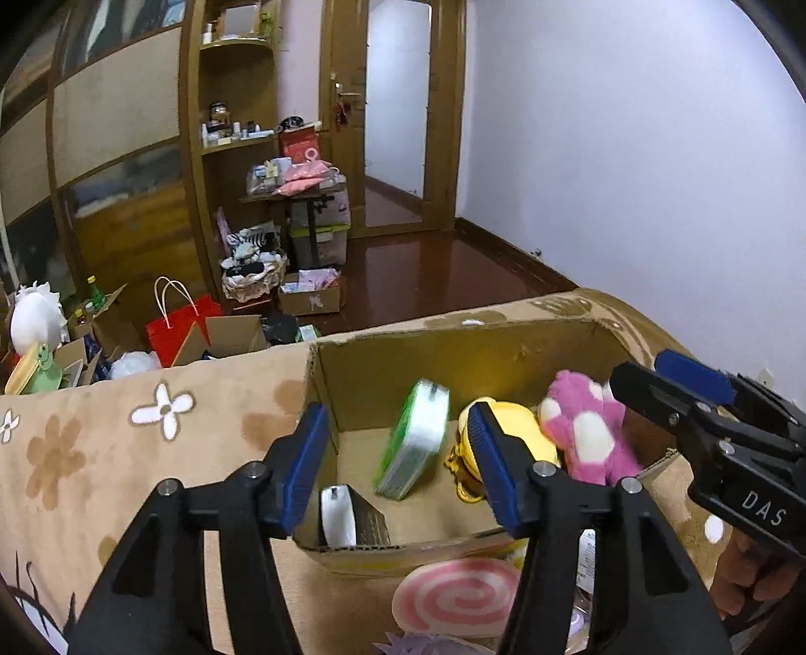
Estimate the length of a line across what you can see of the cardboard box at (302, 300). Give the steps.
True span ≈ 25.9 cm
Edges: (279, 305), (344, 293)
Span in pixels = √((344 - 279)² + (305 - 293)²) = 66 px
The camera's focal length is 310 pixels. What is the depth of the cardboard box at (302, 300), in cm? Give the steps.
Depth = focal length · true span / span in pixels = 310 · 25.9 / 66 = 121.7 cm
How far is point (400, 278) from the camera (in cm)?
155.0
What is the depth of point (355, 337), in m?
0.217
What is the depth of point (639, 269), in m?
0.978
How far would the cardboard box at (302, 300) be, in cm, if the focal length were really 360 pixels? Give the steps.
Depth = focal length · true span / span in pixels = 360 · 25.9 / 66 = 141.3 cm
